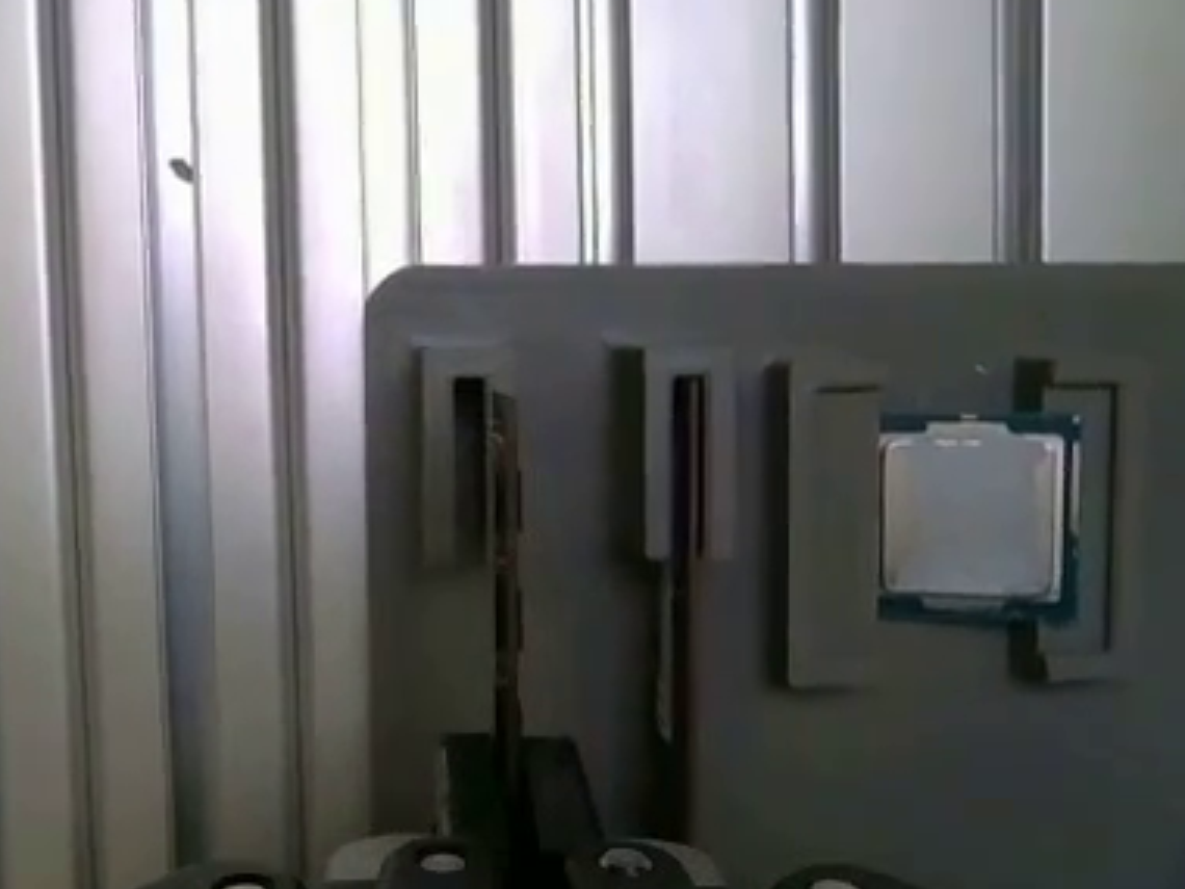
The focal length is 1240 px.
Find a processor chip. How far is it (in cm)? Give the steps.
Position in the image: (971, 485)
Endpoints: (979, 416), (979, 619)
Size in pixels = 619 - 416 = 203 px
True size ~ 3.6 cm
Depth = focal length * true size / size in pixels = 1240 * 3.6 / 203 = 22.0 cm
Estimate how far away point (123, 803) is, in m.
0.23
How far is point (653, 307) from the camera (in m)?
0.22
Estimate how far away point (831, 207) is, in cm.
22.8
